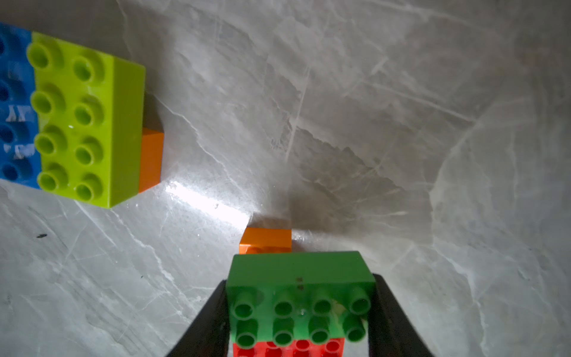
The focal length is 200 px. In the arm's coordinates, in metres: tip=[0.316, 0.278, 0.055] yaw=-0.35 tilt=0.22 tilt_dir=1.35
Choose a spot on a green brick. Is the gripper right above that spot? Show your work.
Green brick: pixel (298, 295)
Going straight down, the gripper lands at: (285, 292)
Error right in the picture ≈ 0.006 m
Error up in the picture ≈ 0.007 m
Picture right, in the arm's axes = (cos(yaw), sin(yaw)) = (cos(-0.35), sin(-0.35)) = (0.939, -0.343)
Picture up, in the arm's axes = (-sin(yaw), cos(yaw)) = (0.343, 0.939)
Move = error right × picture right + error up × picture up = 0.006 × (0.939, -0.343) + 0.007 × (0.343, 0.939) = (0.008, 0.005) m
Goal = tip + move = (0.316, 0.278) + (0.008, 0.005) = (0.324, 0.283) m
Distance to move = √(0.008² + 0.005²) = 0.009 m
Lined up (within 0.02 m)? 0.009 < 0.02, so yes
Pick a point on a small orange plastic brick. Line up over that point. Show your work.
Small orange plastic brick: pixel (260, 239)
Going straight down, the gripper lands at: (285, 292)
Error right in the picture ≈ -0.017 m
Error up in the picture ≈ 0.008 m
Picture right, in the arm's axes = (cos(yaw), sin(yaw)) = (cos(-0.35), sin(-0.35)) = (0.939, -0.343)
Picture up, in the arm's axes = (-sin(yaw), cos(yaw)) = (0.343, 0.939)
Move = error right × picture right + error up × picture up = -0.017 × (0.939, -0.343) + 0.008 × (0.343, 0.939) = (-0.013, 0.013) m
Goal = tip + move = (0.316, 0.278) + (-0.013, 0.013) = (0.303, 0.291) m
Distance to move = √((-0.013)² + 0.013²) = 0.018 m
Lined up before the move (within 0.02 m)? 0.018 < 0.02, so yes
